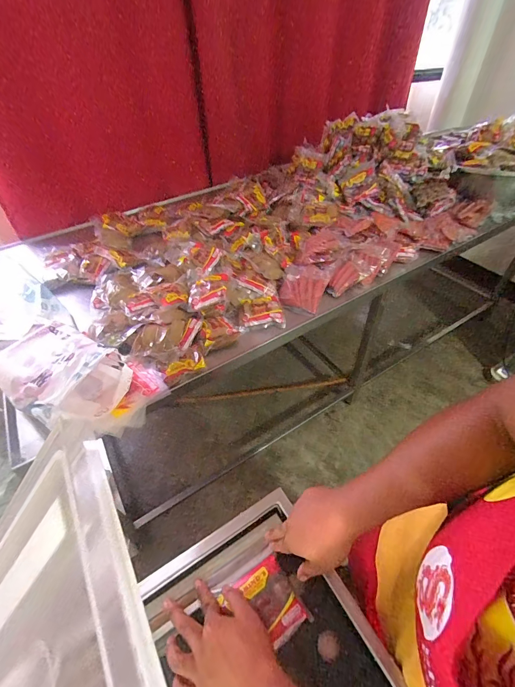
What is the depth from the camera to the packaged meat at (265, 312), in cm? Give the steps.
Edge pixels: (240, 318), (284, 318)
Actual size across the view ≈ 13.0 cm
Apparent size = 284 - 240 = 44 px
Focal length ≈ 320 px
Depth = focal length * actual size / apparent size = 320 * 13.0 / 44 = 94.5 cm
